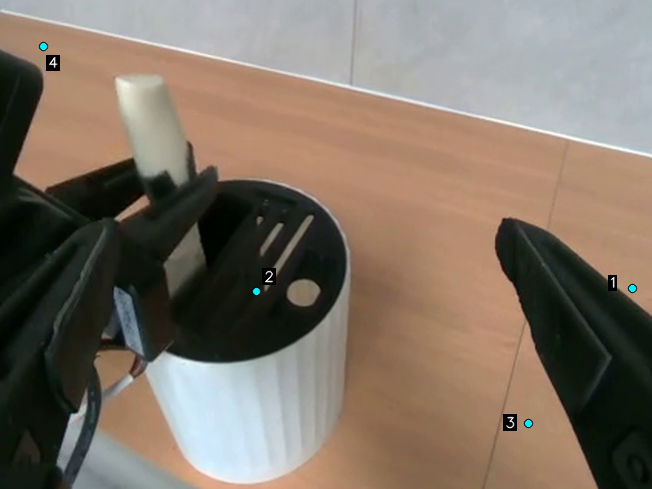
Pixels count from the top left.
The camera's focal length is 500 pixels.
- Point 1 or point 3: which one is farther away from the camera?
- Point 1
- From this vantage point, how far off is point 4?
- 90.4 cm
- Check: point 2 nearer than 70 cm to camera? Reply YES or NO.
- YES
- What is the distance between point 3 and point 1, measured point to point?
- 21.2 cm
